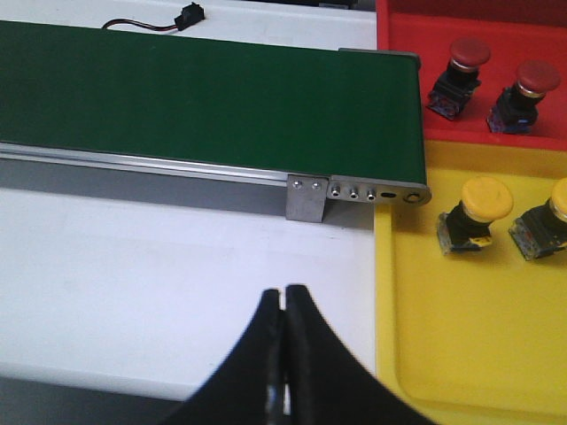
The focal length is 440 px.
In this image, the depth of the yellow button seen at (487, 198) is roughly 12.8 in.
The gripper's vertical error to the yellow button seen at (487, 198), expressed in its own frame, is 1.6 in down.
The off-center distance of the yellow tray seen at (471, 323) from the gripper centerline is 5.8 in to the right.
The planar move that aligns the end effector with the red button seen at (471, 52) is 6.8 in to the right and 2.3 in up.
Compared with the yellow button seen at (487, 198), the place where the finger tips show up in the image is lower.
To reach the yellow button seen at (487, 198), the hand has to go right.
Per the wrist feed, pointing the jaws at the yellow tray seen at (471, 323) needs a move down.
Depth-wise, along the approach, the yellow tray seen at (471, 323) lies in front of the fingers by 7.8 in.
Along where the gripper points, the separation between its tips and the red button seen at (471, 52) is 13.3 in.
